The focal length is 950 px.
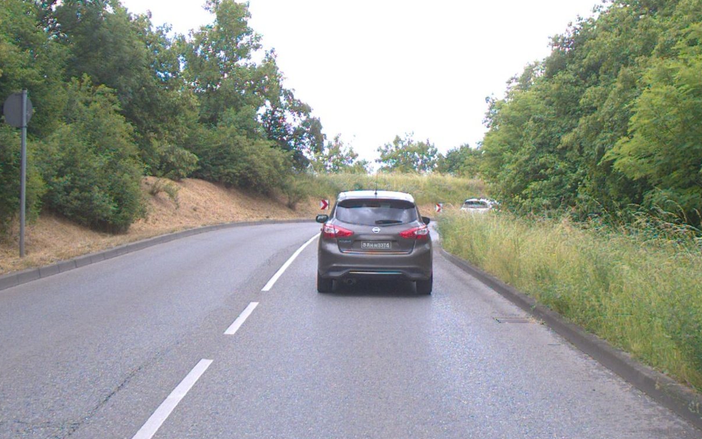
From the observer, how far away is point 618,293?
934 cm

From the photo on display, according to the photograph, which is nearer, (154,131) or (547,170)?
(547,170)

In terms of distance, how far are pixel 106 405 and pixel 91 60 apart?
2811cm

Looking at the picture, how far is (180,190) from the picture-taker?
1466 inches

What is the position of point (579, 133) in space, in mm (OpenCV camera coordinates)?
(4682, -1685, 19261)

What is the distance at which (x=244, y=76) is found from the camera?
51949 millimetres

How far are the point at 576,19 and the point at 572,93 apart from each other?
2.32 metres

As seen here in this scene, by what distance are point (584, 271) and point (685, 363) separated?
12.6 feet

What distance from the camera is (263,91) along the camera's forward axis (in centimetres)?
5517

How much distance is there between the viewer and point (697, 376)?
704cm

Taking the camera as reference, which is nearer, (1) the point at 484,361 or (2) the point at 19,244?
(1) the point at 484,361

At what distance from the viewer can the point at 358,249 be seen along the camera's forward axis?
13634 millimetres

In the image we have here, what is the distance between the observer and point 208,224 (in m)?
33.3

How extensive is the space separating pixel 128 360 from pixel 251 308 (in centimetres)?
395

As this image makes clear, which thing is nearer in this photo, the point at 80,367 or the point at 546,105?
the point at 80,367

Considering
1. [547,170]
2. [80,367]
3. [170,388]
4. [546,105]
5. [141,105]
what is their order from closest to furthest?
[170,388]
[80,367]
[547,170]
[546,105]
[141,105]

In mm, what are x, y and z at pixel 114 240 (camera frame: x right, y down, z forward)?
(-5866, 475, 23580)

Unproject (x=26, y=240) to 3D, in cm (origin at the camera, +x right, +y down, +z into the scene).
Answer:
(-685, 41, 2013)

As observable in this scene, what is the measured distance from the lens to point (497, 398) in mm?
7202

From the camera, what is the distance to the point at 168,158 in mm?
43073

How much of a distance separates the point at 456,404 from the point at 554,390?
965mm

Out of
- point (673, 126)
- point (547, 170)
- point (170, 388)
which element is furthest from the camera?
point (547, 170)

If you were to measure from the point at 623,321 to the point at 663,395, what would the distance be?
158 cm
